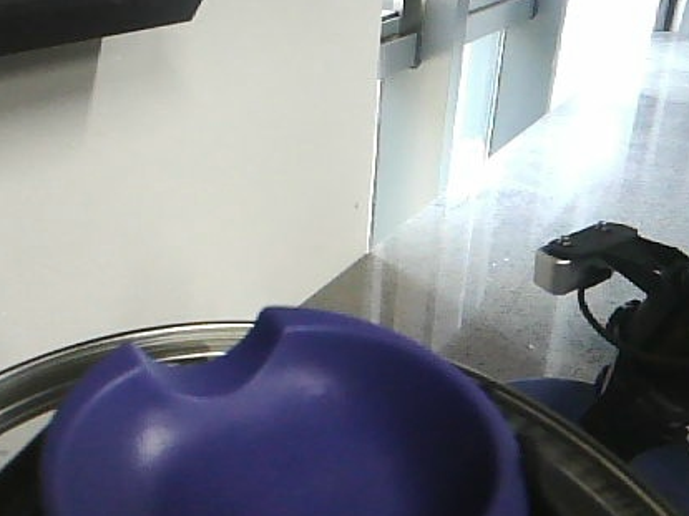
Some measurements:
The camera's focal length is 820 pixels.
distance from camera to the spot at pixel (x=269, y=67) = 63.5cm.
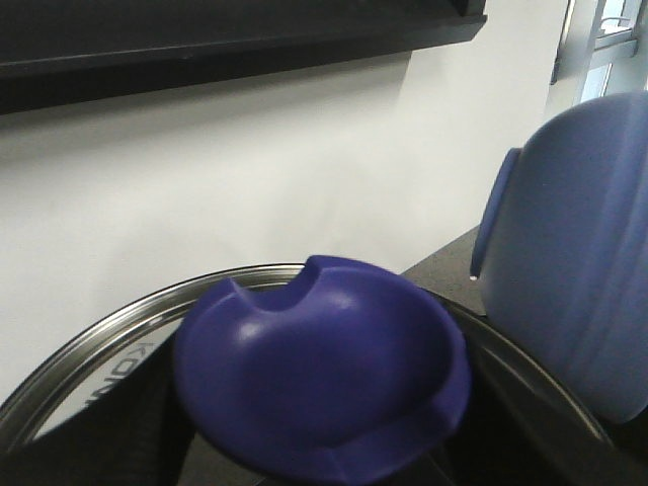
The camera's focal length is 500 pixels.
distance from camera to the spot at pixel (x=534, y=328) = 28.7cm.
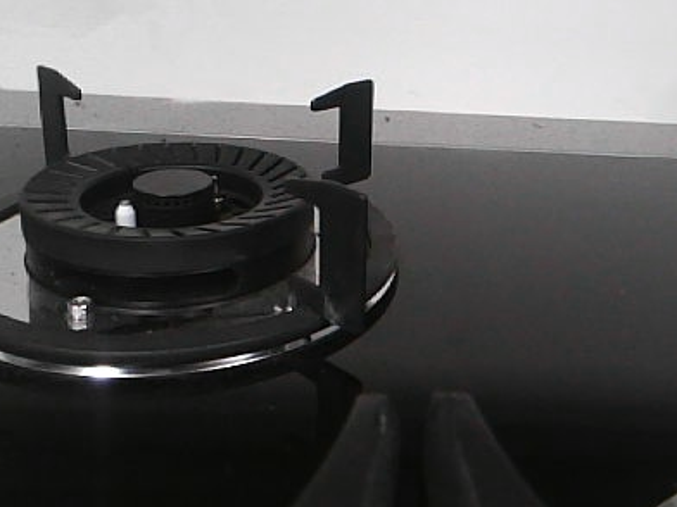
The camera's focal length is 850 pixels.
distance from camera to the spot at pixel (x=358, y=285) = 29.4cm.
